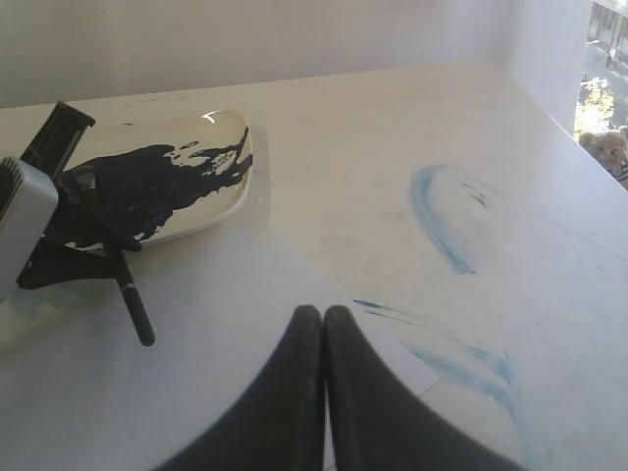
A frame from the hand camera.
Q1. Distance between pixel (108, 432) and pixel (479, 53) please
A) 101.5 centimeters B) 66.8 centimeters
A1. B) 66.8 centimeters

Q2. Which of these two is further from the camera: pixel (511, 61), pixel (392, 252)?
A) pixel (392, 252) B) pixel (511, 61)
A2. B) pixel (511, 61)

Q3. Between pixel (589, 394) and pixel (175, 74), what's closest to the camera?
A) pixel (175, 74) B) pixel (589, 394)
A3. B) pixel (589, 394)

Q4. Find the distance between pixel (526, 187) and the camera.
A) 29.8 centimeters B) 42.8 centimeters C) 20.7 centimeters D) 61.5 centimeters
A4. B) 42.8 centimeters

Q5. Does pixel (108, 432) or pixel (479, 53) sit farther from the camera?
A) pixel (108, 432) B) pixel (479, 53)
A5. B) pixel (479, 53)

